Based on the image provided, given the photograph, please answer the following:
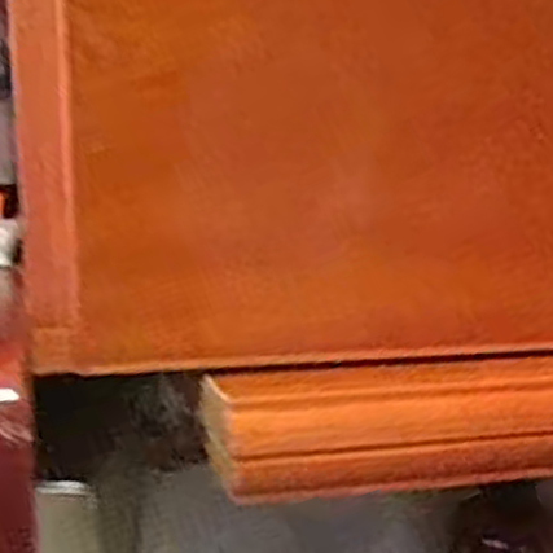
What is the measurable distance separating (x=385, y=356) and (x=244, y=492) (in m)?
0.081

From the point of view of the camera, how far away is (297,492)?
0.347m

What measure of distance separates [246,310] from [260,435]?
5.3cm

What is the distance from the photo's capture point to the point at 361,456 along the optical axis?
1.147ft

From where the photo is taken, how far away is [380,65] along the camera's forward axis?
38.0cm

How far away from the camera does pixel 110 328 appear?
350 mm

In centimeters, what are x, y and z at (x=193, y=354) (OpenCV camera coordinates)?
(-3.1, 2.9, 36.2)

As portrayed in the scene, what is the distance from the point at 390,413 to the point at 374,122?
0.116m

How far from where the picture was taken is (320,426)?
34.3 cm

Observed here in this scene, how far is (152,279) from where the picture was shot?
356 mm

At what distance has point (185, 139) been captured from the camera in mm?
360

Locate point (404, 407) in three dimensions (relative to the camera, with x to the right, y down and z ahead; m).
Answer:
(0.047, 0.048, 0.354)

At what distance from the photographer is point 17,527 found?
293mm

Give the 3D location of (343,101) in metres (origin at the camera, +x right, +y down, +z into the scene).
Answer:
(0.026, -0.067, 0.382)

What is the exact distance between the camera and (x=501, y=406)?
363mm

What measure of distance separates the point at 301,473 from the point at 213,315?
0.221ft

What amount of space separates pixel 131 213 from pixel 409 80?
0.121 m
